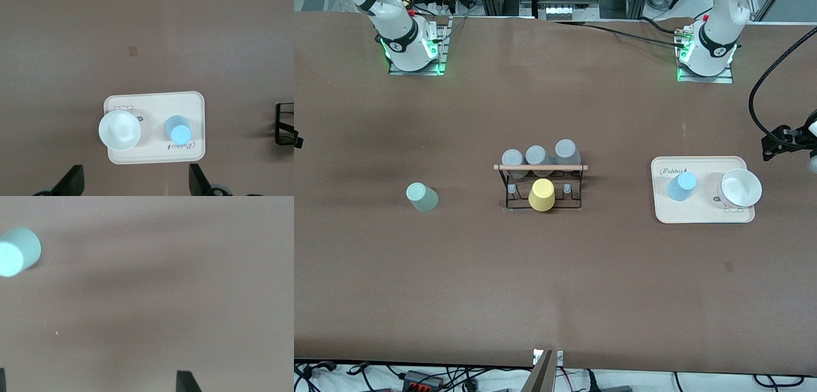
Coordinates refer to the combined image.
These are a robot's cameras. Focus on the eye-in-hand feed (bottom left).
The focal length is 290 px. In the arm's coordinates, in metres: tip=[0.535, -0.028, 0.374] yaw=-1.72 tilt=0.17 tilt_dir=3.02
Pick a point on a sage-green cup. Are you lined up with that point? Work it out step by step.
Sage-green cup: at (12, 251)
Spot straight below the gripper: (103, 246)
Error right in the image: about -0.137 m
Error up in the image: about 0.011 m
Image right, in the arm's axes = (cos(yaw), sin(yaw)) = (cos(-1.72), sin(-1.72)) = (-0.149, -0.989)
Image up, in the arm's axes = (-sin(yaw), cos(yaw)) = (0.989, -0.149)
Move = error right * image right + error up * image up = -0.137 * (-0.149, -0.989) + 0.011 * (0.989, -0.149) = (0.031, 0.134) m
Goal = tip + move = (0.535, -0.028) + (0.031, 0.134) = (0.566, 0.106) m
Distance to move = sqrt(0.031^2 + 0.134^2) = 0.138 m
Lined up (within 0.02 m)? 0.138 >= 0.02, so no
